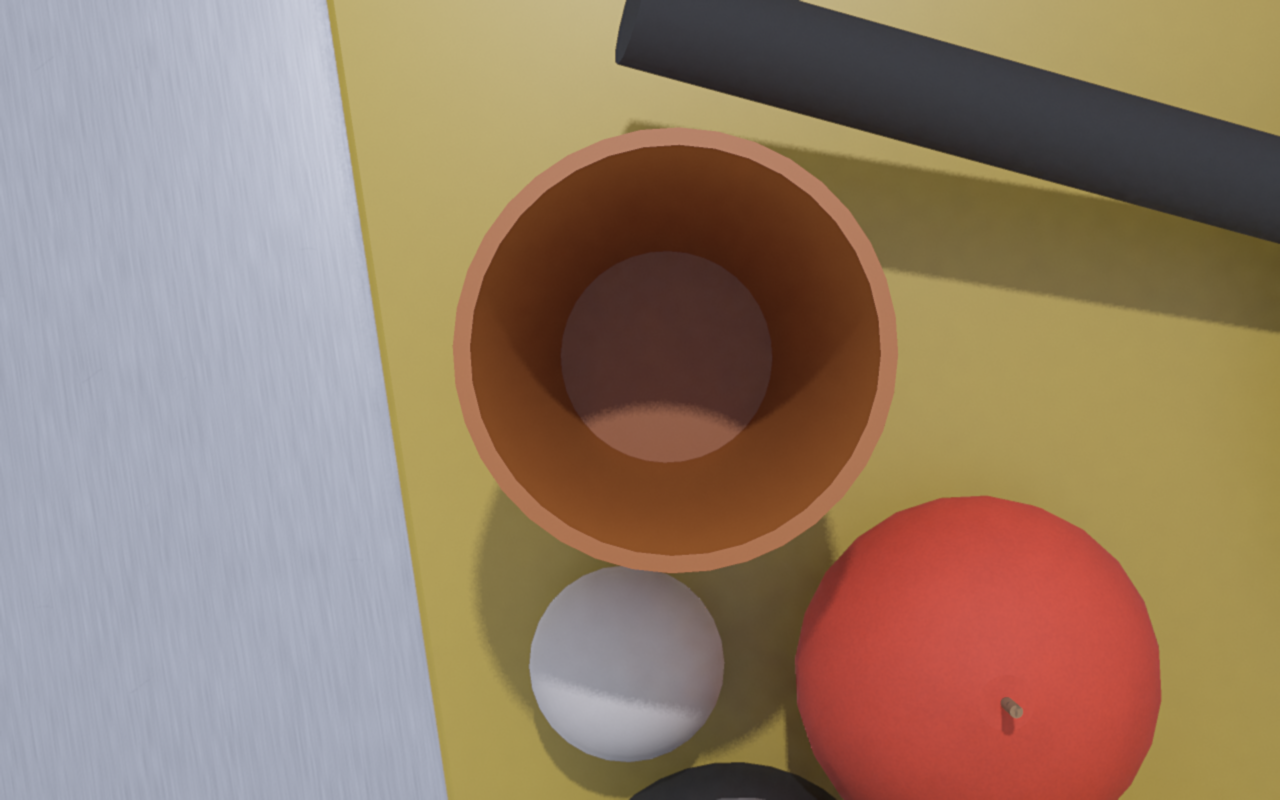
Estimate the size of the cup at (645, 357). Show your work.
Actual size ≈ 7.7 cm
Opposite edges: (460, 404), (890, 296)
Size in pixels = √((890 − 460)² + (404 − 296)²) = 443 px
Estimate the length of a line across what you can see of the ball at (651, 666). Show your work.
Actual size ≈ 4.1 cm
Opposite edges: (531, 655), (722, 673)
Size in pixels = √((722 − 531)² + (673 − 655)²) = 192 px
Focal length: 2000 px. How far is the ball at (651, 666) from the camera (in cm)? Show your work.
Depth = focal length × actual size / size in pixels = 2000 × 4.1 / 192 = 42.7 cm
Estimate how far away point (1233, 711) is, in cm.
46.3
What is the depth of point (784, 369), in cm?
44.0
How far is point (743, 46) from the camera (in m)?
0.390
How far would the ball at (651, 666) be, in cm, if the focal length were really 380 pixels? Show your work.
Depth = focal length × actual size / size in pixels = 380 × 4.1 / 192 = 8.1 cm
